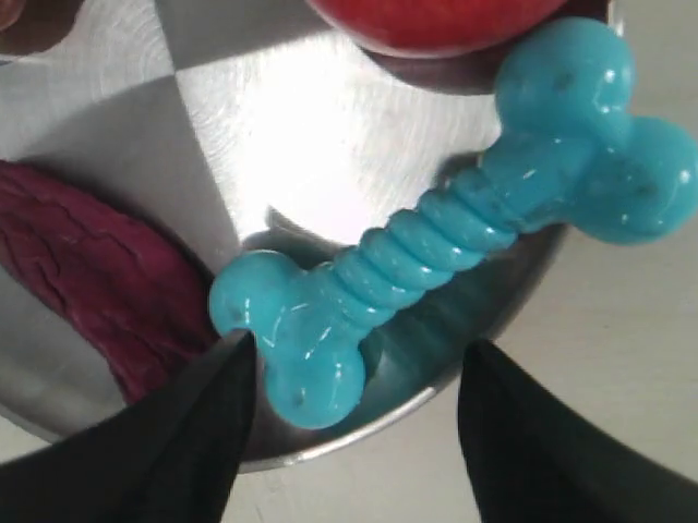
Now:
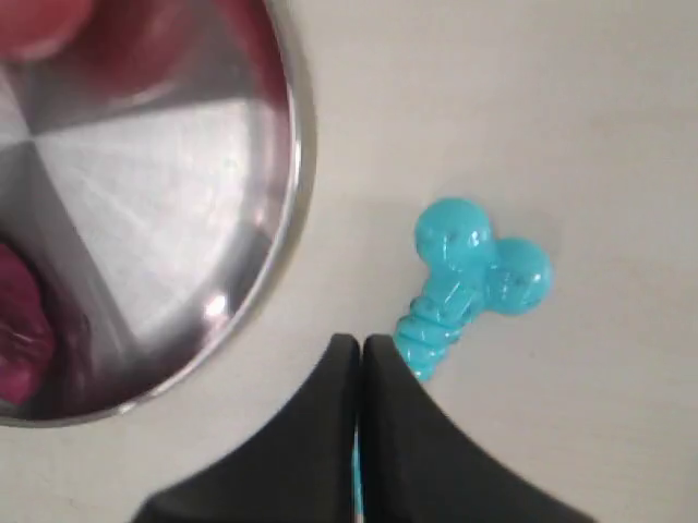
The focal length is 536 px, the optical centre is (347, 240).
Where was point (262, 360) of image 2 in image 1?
[562, 356]
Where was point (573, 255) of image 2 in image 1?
out of view
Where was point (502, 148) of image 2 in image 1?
out of view
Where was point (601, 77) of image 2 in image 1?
out of view
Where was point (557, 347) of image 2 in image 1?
out of view
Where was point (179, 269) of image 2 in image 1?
hidden
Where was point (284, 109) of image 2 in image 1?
out of view
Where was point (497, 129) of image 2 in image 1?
out of view
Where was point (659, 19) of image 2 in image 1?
out of view
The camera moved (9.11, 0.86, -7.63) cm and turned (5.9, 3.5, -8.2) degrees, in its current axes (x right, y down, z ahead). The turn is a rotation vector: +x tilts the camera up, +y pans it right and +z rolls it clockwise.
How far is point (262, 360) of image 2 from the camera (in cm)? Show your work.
Same point in image 1: (562, 356)
Lens distortion: small
Without the rotation = (562, 356) rotated by (-5.9, -3.5, 8.2) degrees = (508, 440)
Disparity in x = 508 - 262 = 246 px
Pixels from centre = 508 - 347 = 161 px
Depth = (focal length · move right - pixels from centre · move ahead) / disparity = (536 · 9.11 - 161 · (-7.63)) / 246 = (4882.96 - (-1228.43)) / 246 = 6111.39 / 246 = 24.8 cm
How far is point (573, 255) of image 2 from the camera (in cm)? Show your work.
Same point in image 1: out of view, so can't triangulate
Estimated depth ≈ 23.3 cm
